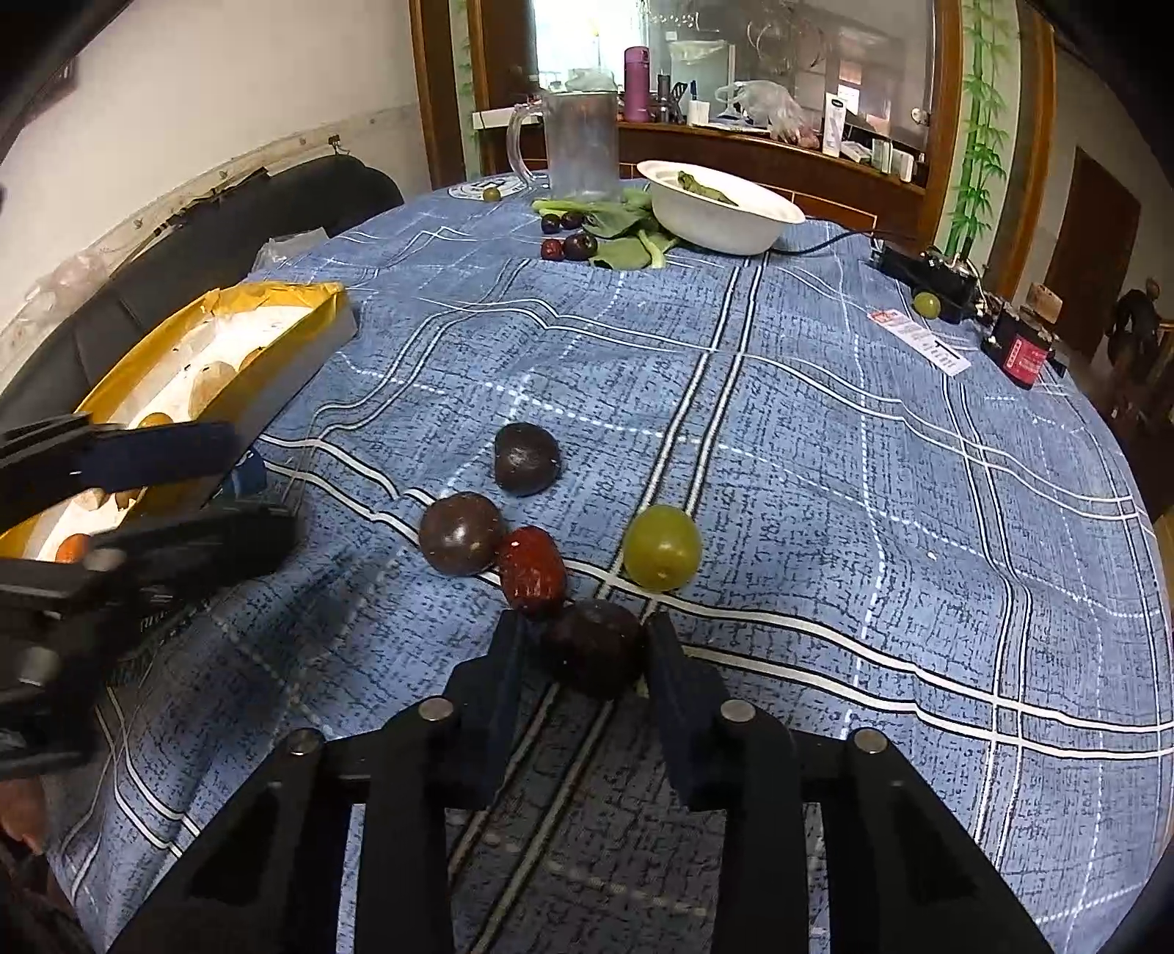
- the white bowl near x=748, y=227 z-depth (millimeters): 289
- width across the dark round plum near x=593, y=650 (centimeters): 3
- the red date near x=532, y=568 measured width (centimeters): 2
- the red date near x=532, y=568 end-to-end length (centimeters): 3
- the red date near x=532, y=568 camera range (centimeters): 13
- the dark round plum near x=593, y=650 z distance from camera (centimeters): 11
